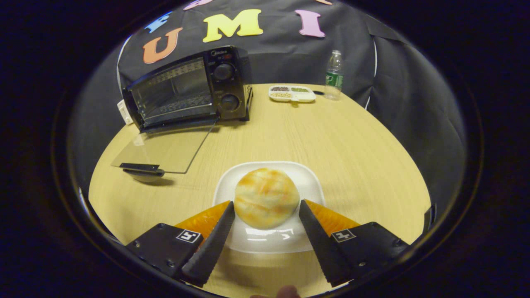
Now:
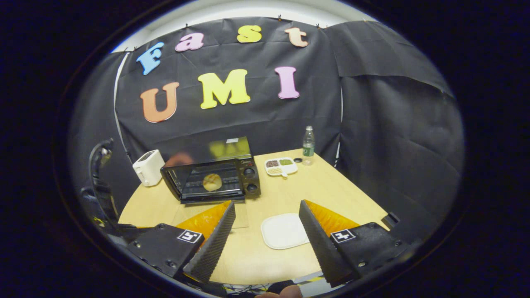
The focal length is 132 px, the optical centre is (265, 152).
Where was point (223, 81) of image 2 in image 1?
[232, 18]
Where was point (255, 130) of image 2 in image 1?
[266, 62]
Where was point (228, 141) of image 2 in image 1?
hidden
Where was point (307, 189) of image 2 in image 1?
[327, 125]
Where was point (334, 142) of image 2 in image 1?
[365, 94]
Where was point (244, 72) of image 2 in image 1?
[257, 11]
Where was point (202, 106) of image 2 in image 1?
[204, 40]
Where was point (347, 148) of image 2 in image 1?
[378, 104]
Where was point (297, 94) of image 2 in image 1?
[322, 34]
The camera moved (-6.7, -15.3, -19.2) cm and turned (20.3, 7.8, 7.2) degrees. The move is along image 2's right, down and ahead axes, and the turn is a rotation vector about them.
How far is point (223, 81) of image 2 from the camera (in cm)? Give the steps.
In image 1: (232, 18)
Lens distortion: too large to triangulate
Depth ≈ 77.7 cm
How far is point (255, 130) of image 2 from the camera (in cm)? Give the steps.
In image 1: (266, 62)
Lens distortion: too large to triangulate
Depth ≈ 92.5 cm
